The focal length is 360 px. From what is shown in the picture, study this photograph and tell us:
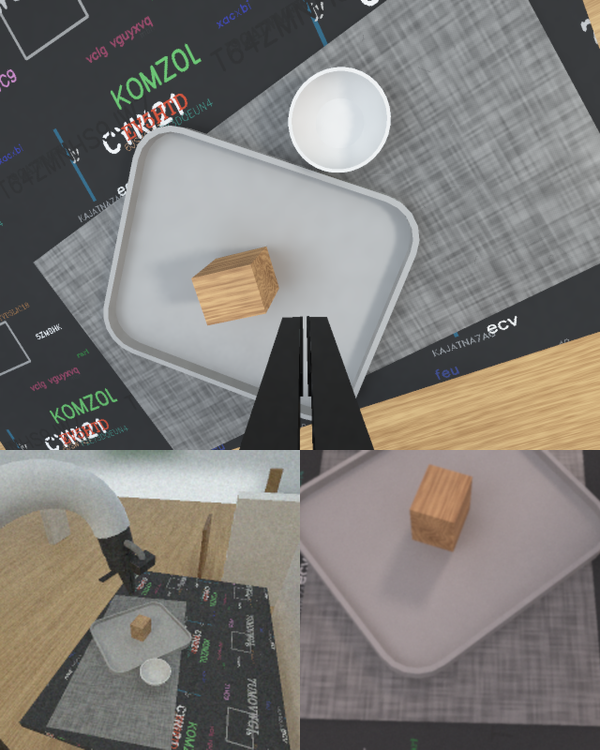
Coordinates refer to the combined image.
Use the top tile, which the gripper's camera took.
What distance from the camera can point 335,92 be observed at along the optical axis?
33.4 cm

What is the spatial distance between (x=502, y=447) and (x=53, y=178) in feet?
4.50

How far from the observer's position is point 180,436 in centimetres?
45.1

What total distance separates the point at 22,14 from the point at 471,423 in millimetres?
1384

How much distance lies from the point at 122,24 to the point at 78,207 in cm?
20.0

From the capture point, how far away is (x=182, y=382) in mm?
434

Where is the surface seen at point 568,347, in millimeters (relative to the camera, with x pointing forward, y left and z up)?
(1027, -765, -348)

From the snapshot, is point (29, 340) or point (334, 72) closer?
point (334, 72)

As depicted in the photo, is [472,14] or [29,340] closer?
[472,14]

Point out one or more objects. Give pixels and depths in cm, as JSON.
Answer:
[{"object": "tray", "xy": [239, 209], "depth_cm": 37.6}, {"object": "block", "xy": [236, 286], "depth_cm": 32.7}, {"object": "bowl", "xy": [339, 119], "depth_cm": 34.2}]

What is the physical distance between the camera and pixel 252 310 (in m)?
0.33

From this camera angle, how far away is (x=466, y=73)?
12.70 inches

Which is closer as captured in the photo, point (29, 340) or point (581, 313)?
point (581, 313)

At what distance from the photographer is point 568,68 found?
313 millimetres

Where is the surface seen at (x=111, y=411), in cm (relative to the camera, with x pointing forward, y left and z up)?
(46.2, 24.1, -23.8)

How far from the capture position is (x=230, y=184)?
372mm

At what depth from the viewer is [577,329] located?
0.36 meters

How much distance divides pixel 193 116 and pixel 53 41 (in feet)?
0.55
